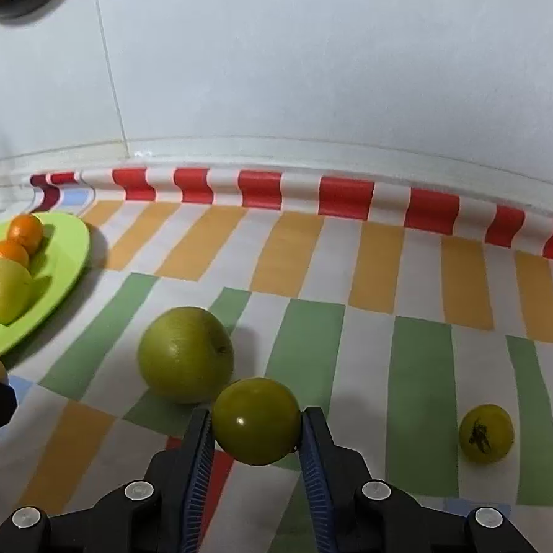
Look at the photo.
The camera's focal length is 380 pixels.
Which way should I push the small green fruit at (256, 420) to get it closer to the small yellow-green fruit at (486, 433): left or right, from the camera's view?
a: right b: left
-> a: right
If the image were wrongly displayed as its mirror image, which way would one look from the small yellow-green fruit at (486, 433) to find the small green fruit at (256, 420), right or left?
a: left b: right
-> b: right
